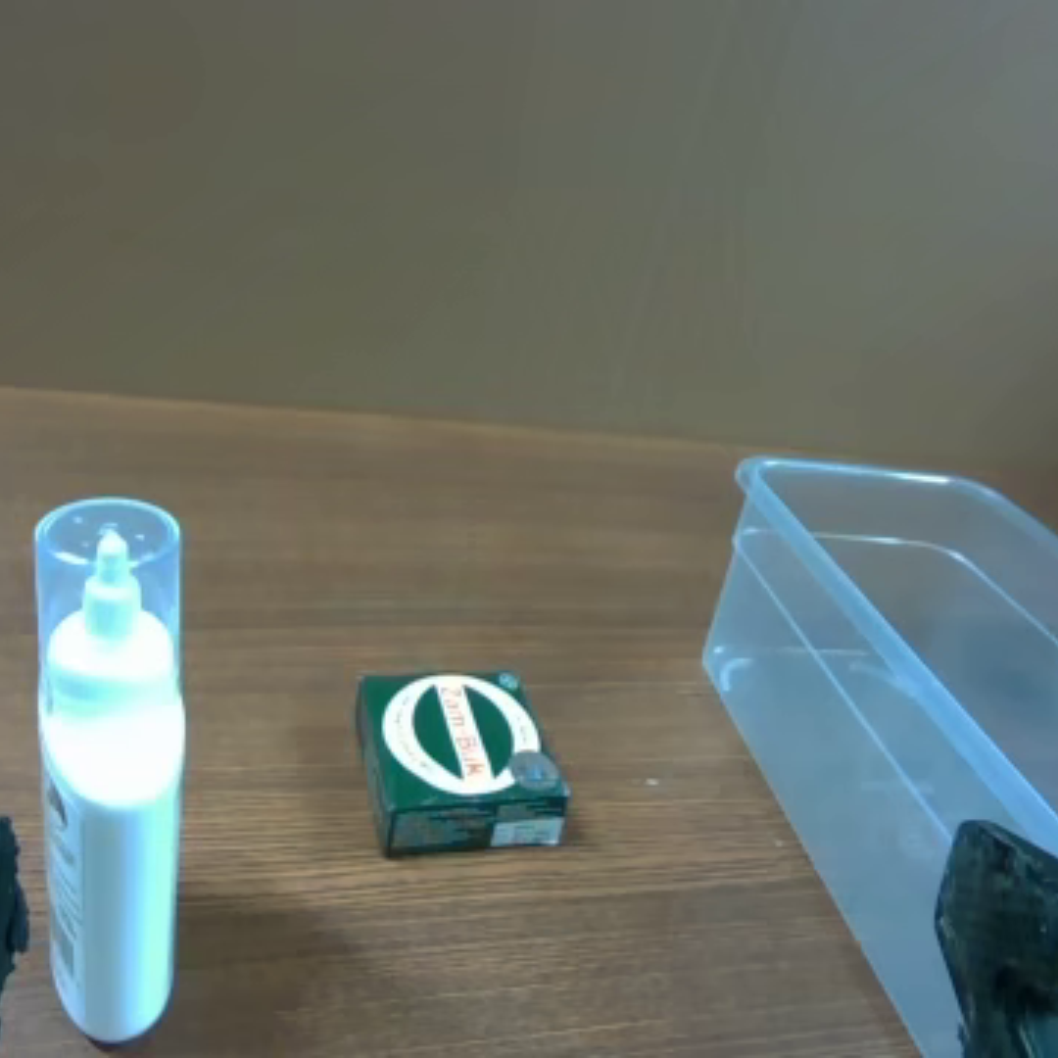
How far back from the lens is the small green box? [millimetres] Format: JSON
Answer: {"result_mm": 315}
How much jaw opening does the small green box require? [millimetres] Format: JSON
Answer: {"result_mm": 63}
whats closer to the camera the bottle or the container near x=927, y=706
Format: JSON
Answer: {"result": "bottle"}
